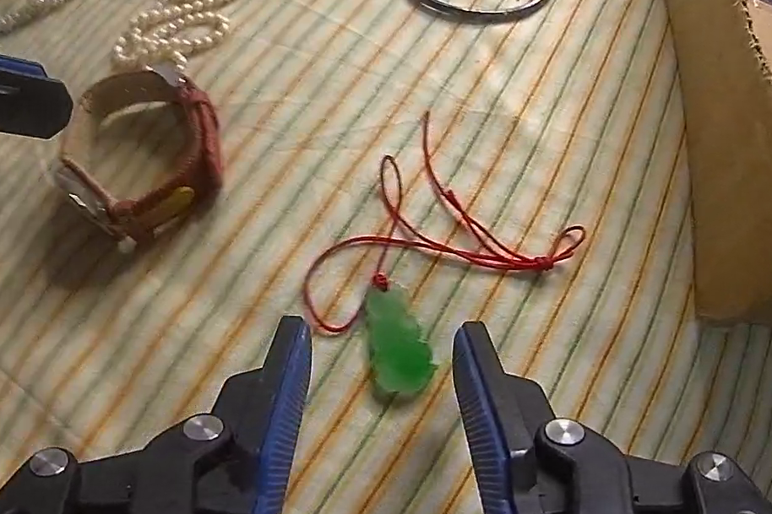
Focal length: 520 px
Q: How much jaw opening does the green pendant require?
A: About 14mm
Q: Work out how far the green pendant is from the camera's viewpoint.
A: About 136mm
